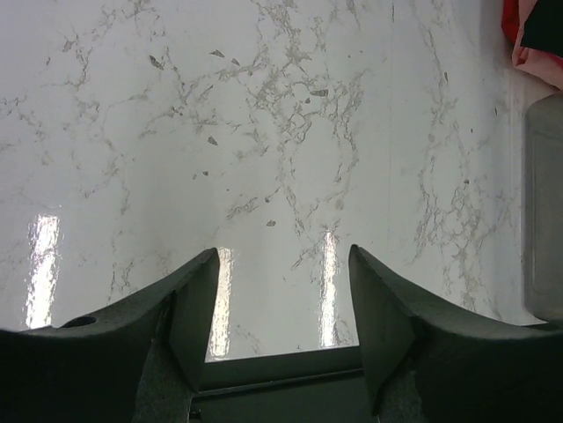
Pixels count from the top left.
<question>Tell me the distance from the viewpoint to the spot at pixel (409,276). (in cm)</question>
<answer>46.2cm</answer>
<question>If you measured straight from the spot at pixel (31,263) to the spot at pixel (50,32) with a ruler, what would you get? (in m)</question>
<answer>0.192m</answer>
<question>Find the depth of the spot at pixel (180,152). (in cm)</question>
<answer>33.0cm</answer>
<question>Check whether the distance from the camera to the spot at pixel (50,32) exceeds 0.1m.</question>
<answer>Yes</answer>
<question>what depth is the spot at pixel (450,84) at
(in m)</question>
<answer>0.523m</answer>
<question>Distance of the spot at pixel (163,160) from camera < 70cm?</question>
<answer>Yes</answer>
